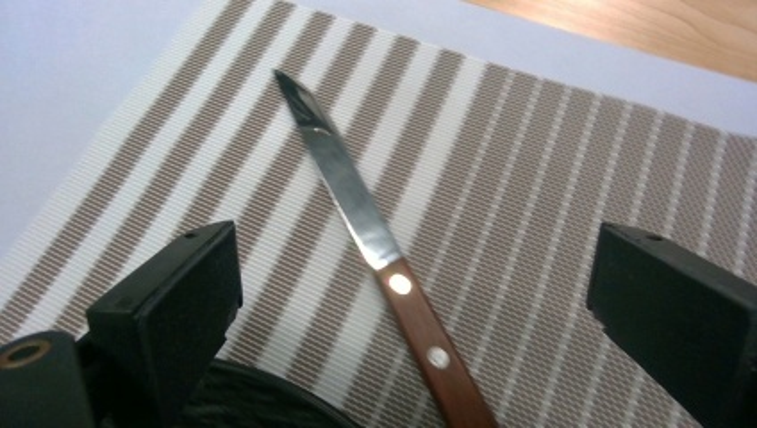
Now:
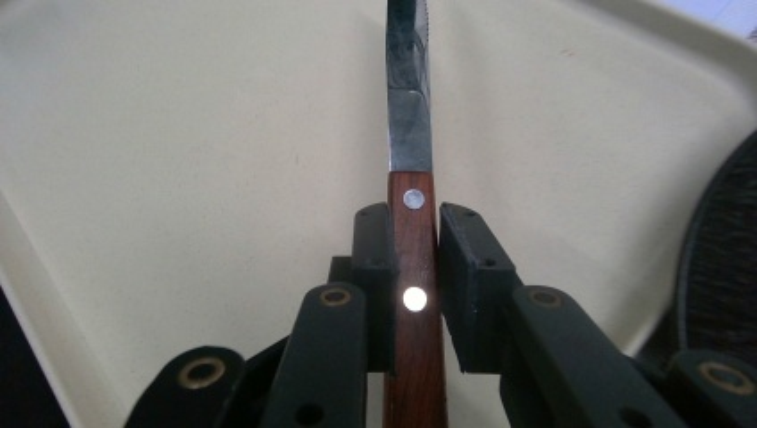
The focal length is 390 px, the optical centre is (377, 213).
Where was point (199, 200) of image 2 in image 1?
out of view
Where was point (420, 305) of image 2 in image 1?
out of view
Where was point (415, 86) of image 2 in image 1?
moved
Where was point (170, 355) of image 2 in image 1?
out of view
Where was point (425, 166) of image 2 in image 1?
moved
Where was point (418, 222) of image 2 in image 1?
moved
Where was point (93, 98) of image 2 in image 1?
out of view
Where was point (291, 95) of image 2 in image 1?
out of view
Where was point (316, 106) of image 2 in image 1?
out of view
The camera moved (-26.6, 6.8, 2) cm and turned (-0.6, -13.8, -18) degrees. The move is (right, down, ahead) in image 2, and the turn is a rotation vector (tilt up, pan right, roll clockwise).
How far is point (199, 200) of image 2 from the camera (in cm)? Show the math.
Match in image 1: out of view, so can't triangulate
Depth by eye ≈ 17.3 cm
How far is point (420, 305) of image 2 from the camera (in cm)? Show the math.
Match in image 1: out of view, so can't triangulate
Depth by eye ≈ 8.6 cm
